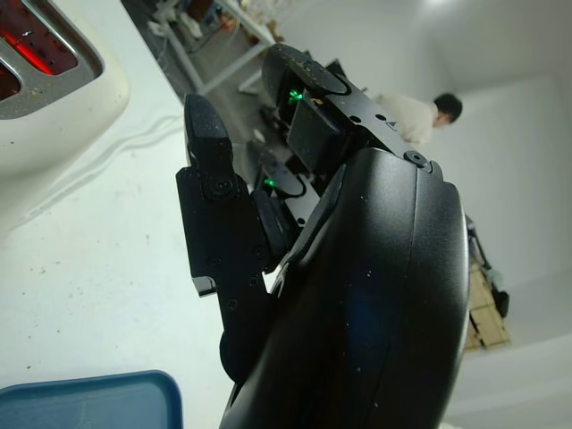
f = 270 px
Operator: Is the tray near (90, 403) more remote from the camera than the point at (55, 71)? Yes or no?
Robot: Yes.
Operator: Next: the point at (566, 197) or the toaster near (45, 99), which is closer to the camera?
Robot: The toaster near (45, 99), it seems.
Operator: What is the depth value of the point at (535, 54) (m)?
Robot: That's 2.764 metres.
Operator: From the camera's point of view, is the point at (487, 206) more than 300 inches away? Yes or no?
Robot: No.
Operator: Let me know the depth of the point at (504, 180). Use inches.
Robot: Its depth is about 123.8 inches.
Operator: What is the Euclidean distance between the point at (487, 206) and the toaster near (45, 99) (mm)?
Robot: Straight line: 4108 millimetres.
